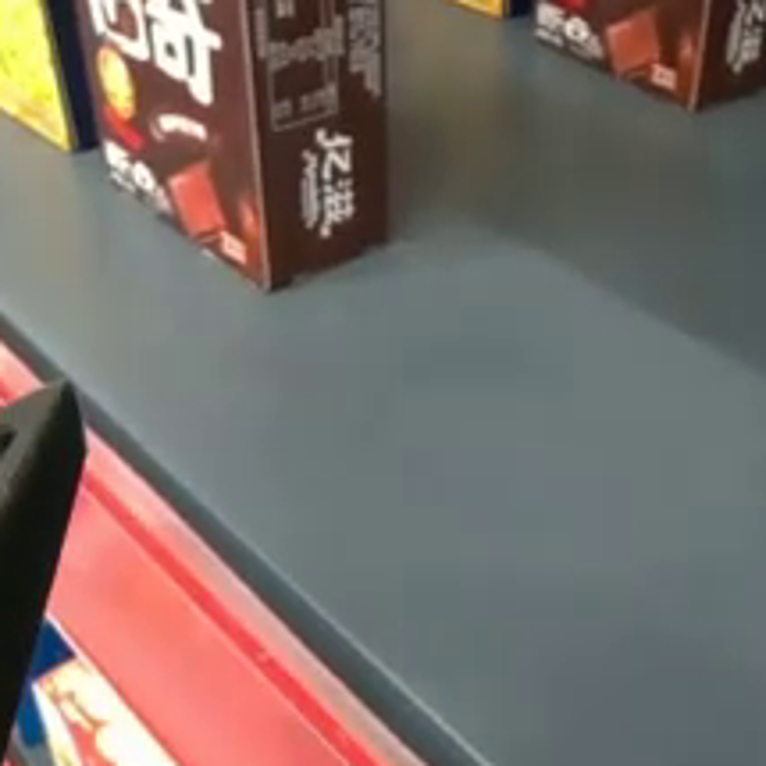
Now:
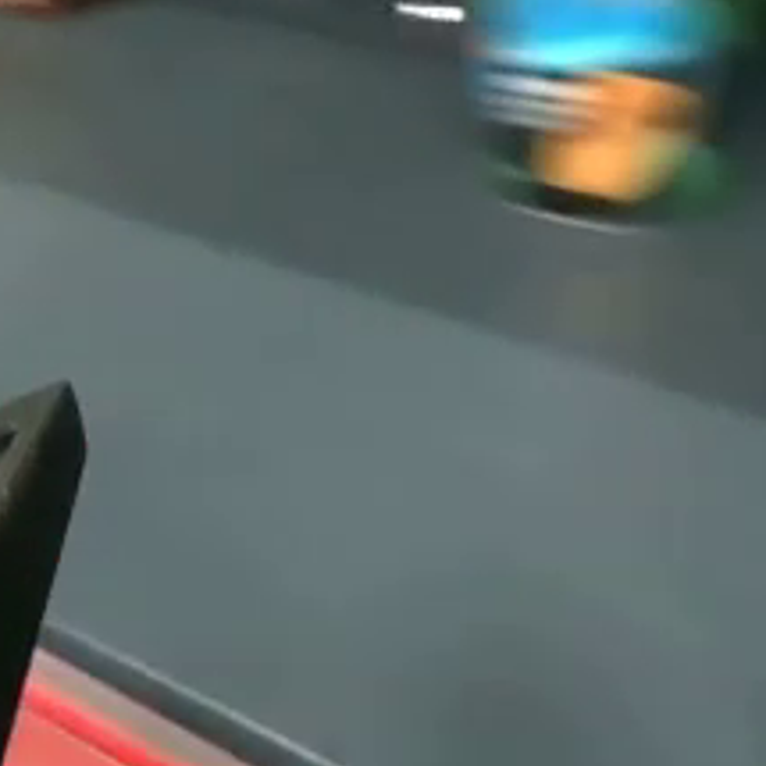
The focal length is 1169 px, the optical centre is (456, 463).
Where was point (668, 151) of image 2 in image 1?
out of view
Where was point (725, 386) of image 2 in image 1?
out of view
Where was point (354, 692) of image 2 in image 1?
out of view
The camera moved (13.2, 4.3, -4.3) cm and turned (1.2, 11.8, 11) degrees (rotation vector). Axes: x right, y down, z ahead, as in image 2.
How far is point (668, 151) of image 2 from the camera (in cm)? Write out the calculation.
Match in image 1: out of view, so can't triangulate
Depth ≈ 34.3 cm
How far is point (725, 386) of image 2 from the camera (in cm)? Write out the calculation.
Match in image 1: out of view, so can't triangulate
Depth ≈ 28.8 cm
